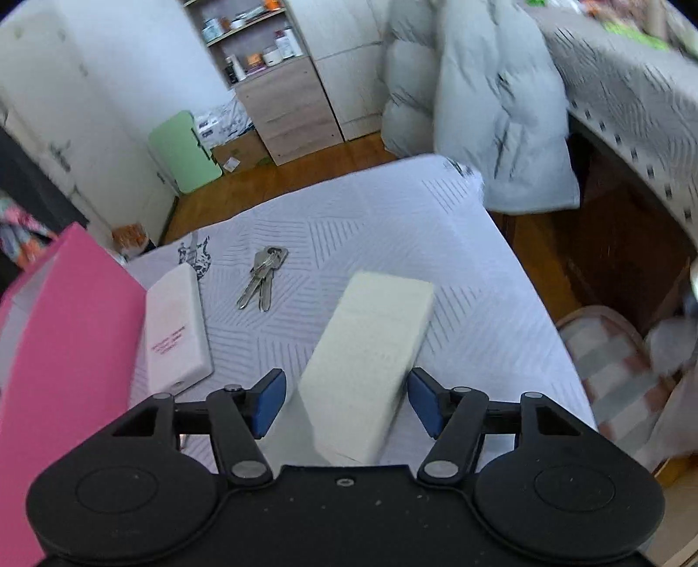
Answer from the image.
Query: camera to pixel (261, 356) longer than camera to pixel (202, 430)? Write 1 for yes and 0 for no.
Result: 1
Query: How far into the scene is pixel (331, 46), counting from the camera (centimetres)? Digits only.
Result: 127.1
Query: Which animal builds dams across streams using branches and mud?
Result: Beavers build dams from branches and mud.
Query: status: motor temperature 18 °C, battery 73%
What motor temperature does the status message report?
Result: The motor temperature is reported as 18 °C.
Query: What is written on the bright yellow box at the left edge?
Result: The box there is pink, not yellow.
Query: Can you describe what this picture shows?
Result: A black gripper with blue-tipped fingers is over a pale box on a cloth-covered table, with keys, a smaller white item and a pink box nearby, in a room with a puffy jacket and shelves behind.
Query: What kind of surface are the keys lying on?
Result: A table with a white patterned cloth.
